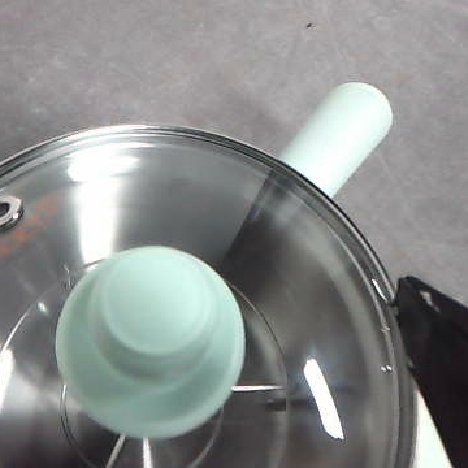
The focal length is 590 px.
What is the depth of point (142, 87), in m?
0.408
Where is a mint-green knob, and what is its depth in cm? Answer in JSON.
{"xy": [148, 337], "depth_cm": 13.3}
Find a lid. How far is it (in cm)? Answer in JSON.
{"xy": [302, 324], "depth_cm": 19.5}
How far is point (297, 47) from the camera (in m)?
0.444
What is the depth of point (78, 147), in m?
0.203
